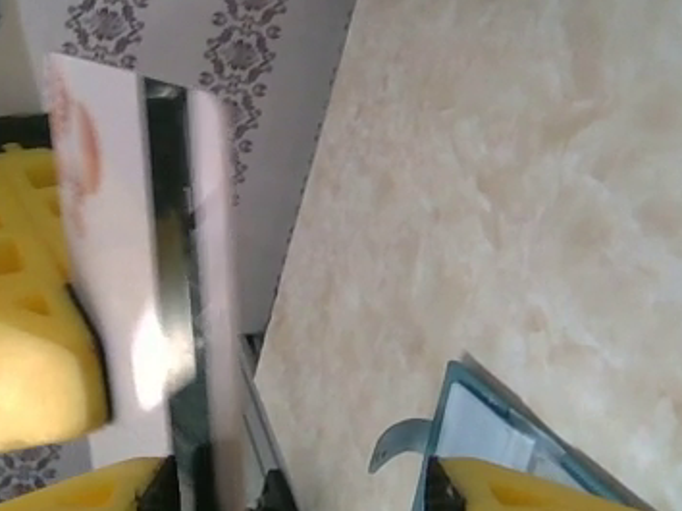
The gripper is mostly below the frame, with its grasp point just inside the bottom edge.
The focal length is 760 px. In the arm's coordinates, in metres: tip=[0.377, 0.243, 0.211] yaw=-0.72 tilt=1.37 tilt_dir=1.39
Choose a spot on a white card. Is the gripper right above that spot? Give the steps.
White card: at (116, 238)
Spot straight below the gripper: (304, 493)
Error right in the image ≈ 0.005 m (measured parallel to the ground, though from here the point appears left of the landing spot)
Error up in the image ≈ 0.028 m
Image right, in the arm's axes = (cos(yaw), sin(yaw)) = (cos(-0.72), sin(-0.72)) = (0.752, -0.659)
Image up, in the arm's axes = (-sin(yaw), cos(yaw)) = (0.659, 0.752)
Move = error right × image right + error up × image up = 0.005 × (0.752, -0.659) + 0.028 × (0.659, 0.752) = (0.022, 0.018) m
Target = tip + move = (0.377, 0.243) + (0.022, 0.018) = (0.399, 0.261) m
Length of the move = √(0.022² + 0.018²) = 0.028 m
Lined up (within 0.02 m)? 0.028 ≥ 0.02, so no
